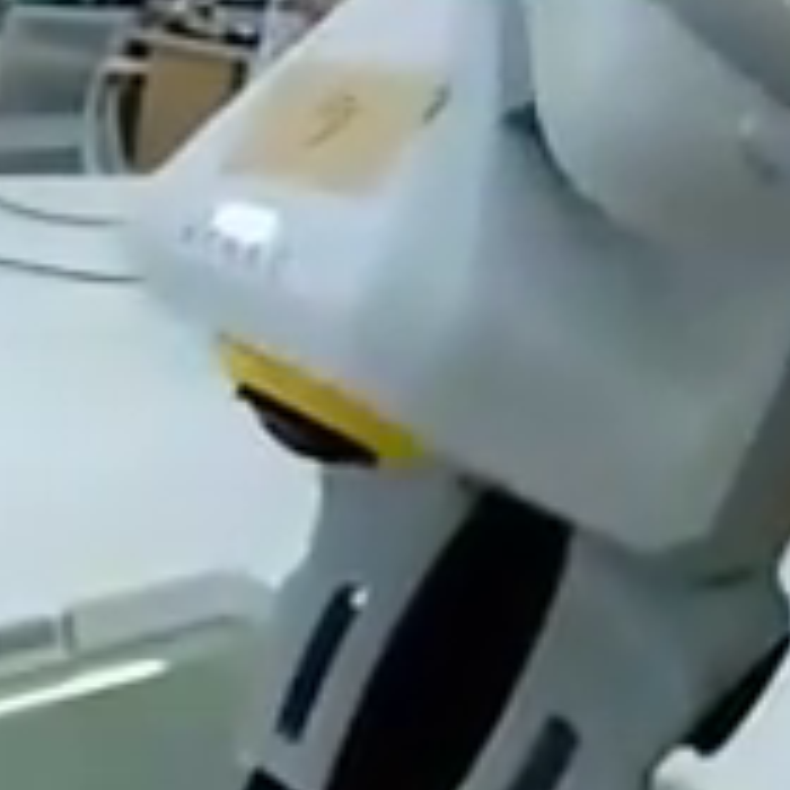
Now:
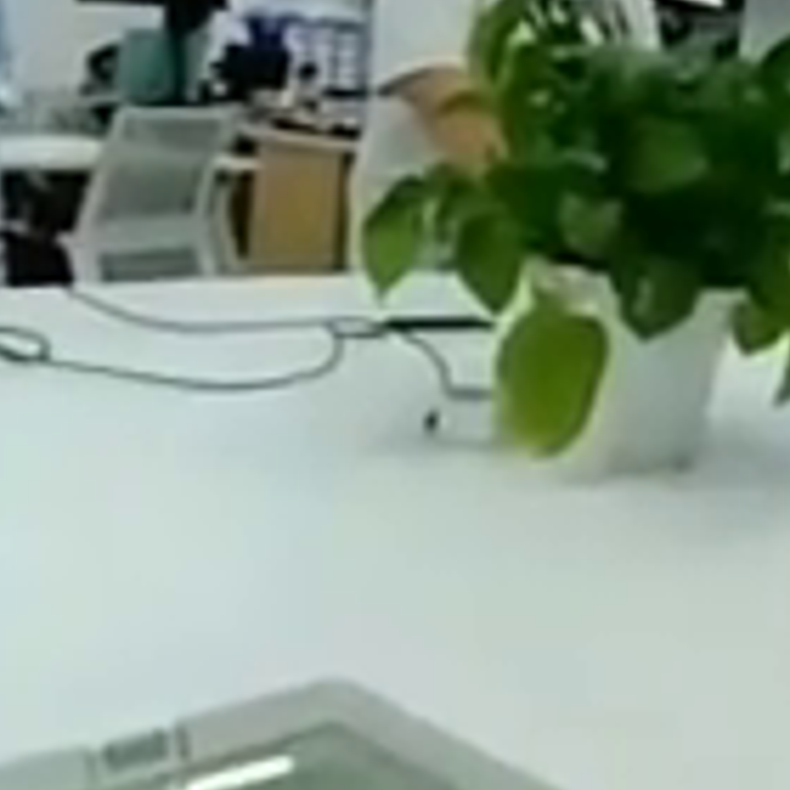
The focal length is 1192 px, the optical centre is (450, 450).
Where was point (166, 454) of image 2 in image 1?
[53, 345]
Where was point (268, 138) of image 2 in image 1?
[159, 42]
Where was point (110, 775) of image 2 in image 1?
out of view
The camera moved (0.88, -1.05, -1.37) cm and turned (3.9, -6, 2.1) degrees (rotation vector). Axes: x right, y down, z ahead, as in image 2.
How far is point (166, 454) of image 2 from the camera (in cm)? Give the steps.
Match in image 1: (53, 345)
Lens distortion: too large to triangulate
Depth by eye ~ 71.4 cm
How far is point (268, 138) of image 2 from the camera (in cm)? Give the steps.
Match in image 1: (159, 42)
Lens distortion: too large to triangulate
Depth by eye ~ 437.4 cm
